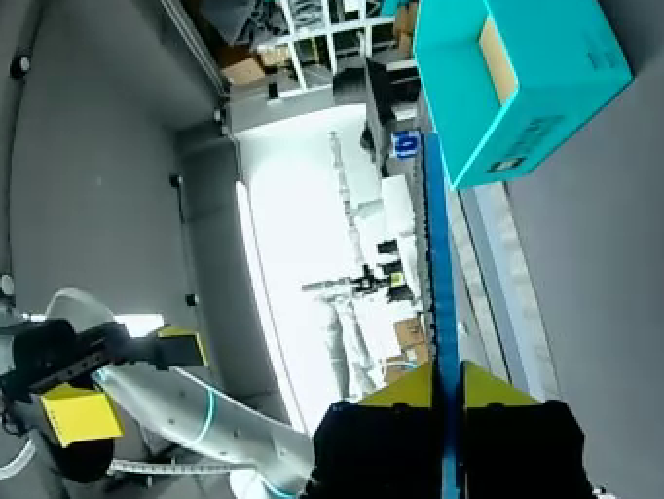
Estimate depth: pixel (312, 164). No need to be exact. 465 cm
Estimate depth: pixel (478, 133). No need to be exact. 68 cm
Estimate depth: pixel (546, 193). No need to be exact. 59 cm
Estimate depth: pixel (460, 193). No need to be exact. 121 cm
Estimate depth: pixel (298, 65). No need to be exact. 431 cm
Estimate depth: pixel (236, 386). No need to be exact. 488 cm
